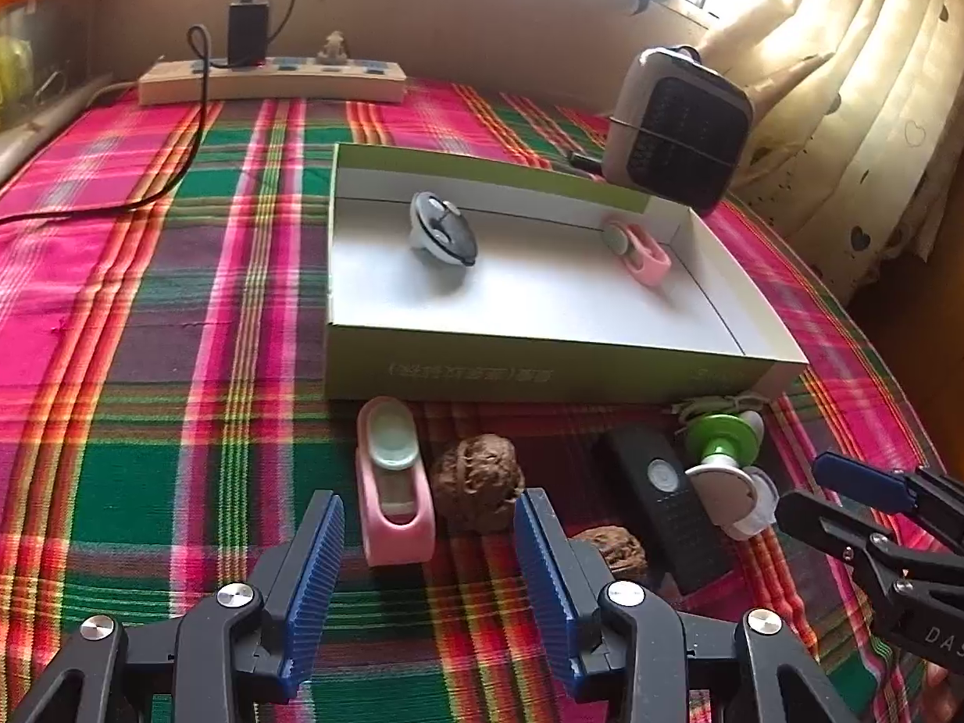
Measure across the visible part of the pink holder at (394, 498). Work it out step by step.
Actual size: about 1.9 cm
Opposite edges: (358, 484), (427, 476)
Size in pixels = sqrt((427 - 358)^2 + (484 - 476)^2) = 69 px
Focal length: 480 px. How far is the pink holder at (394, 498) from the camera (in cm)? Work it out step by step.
Distance from the camera = focal length * actual size / size in pixels = 480 * 1.9 / 69 = 13.2 cm
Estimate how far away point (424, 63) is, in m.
0.505
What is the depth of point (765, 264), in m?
0.357
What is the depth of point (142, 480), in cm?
13.3
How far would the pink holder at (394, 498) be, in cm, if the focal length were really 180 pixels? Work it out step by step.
Distance from the camera = focal length * actual size / size in pixels = 180 * 1.9 / 69 = 5.0 cm
